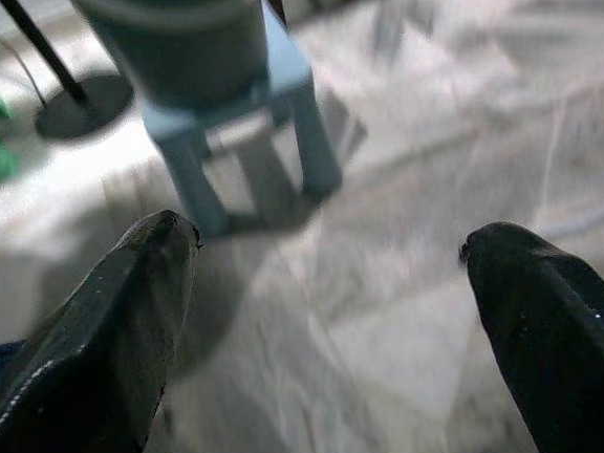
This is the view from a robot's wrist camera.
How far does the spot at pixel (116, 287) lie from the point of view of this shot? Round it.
About 6 centimeters

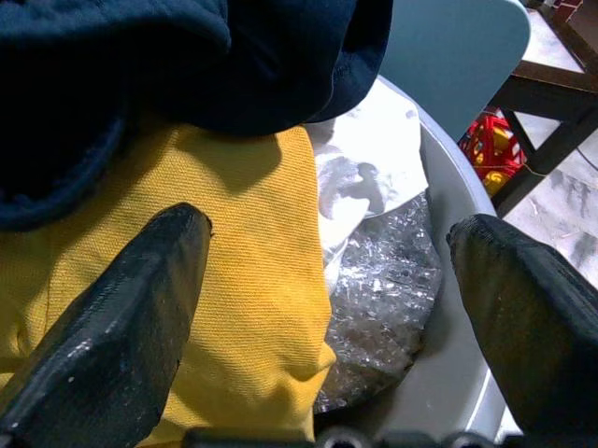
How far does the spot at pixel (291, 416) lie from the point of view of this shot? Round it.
About 14 centimeters

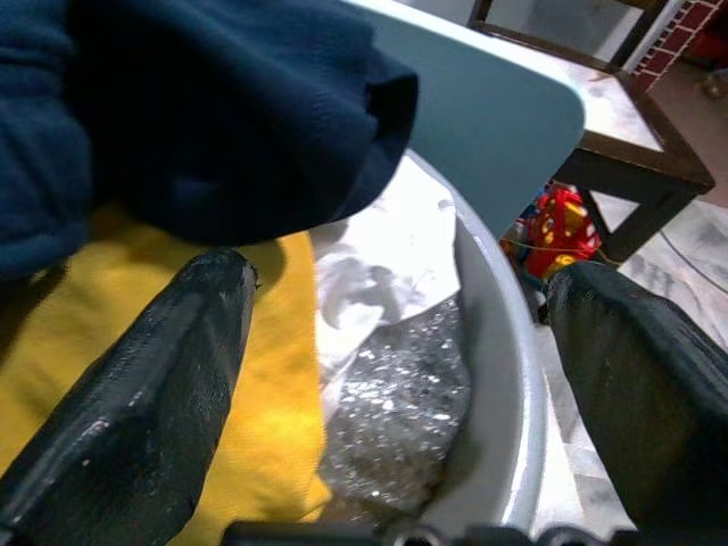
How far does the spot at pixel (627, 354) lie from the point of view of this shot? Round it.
About 7 centimeters

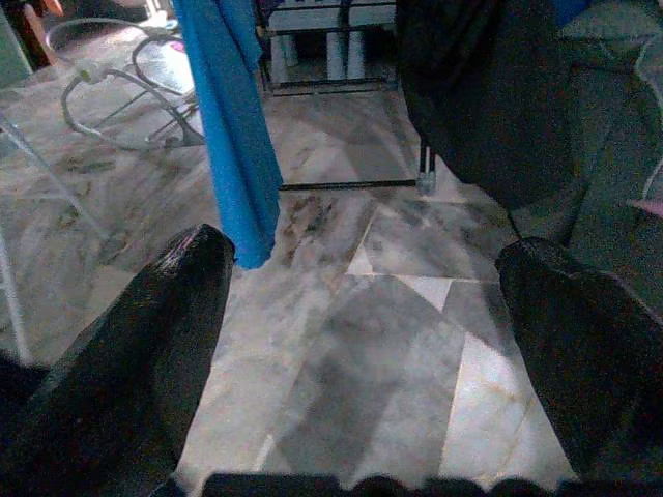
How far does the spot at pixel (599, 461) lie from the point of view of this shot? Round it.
About 7 centimeters

